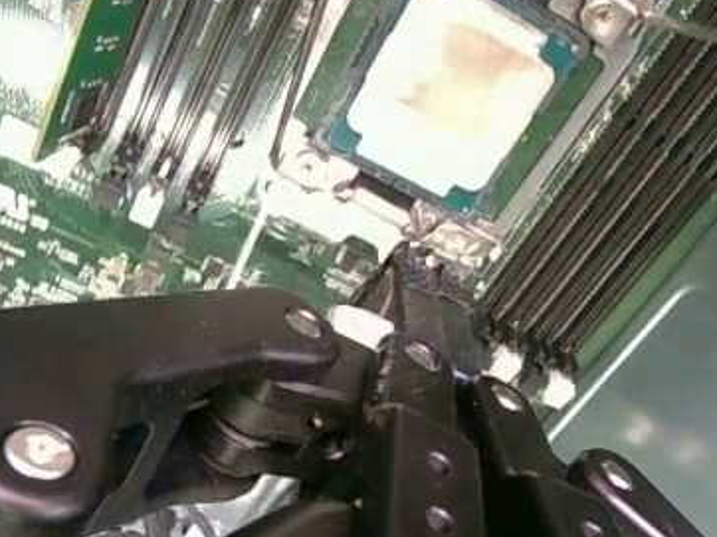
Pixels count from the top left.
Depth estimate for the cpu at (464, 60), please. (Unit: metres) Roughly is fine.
~0.20 metres

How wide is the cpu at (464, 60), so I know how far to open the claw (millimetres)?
~43 millimetres

